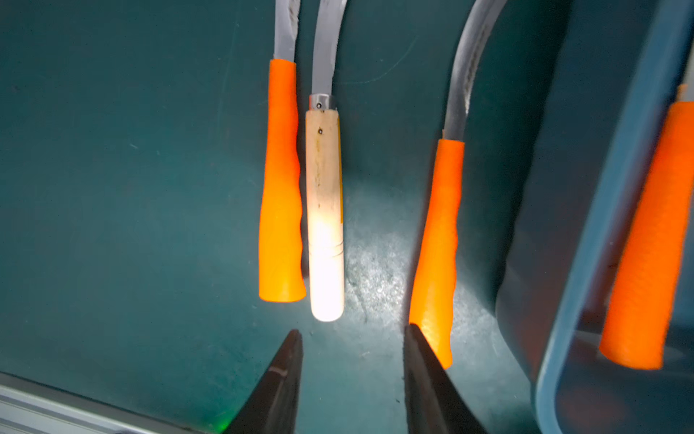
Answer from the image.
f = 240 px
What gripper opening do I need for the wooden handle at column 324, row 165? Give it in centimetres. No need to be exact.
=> 2 centimetres
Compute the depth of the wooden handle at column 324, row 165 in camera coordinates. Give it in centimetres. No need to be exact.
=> 15 centimetres
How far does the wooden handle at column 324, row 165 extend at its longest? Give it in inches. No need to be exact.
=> 5 inches
